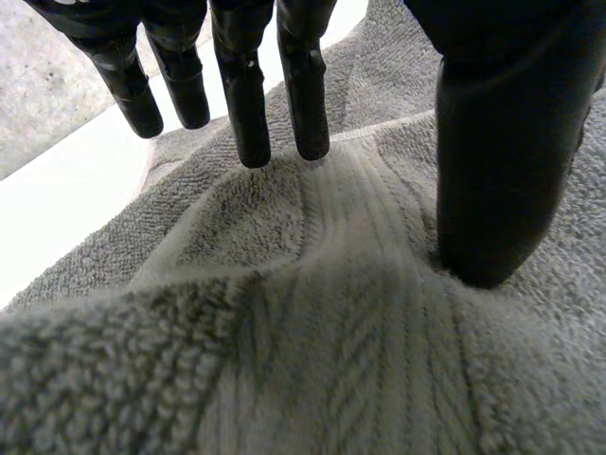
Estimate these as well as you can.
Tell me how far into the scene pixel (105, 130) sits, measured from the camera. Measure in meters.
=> It's about 0.506 m away.
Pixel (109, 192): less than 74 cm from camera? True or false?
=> true
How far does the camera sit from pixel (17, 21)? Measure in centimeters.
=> Pixel (17, 21) sits about 49.2 cm away.
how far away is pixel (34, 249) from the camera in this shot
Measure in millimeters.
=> It's 307 mm away.
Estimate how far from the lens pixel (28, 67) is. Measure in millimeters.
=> Looks like 507 mm.
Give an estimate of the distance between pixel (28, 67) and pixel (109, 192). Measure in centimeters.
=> About 32.0 cm apart.
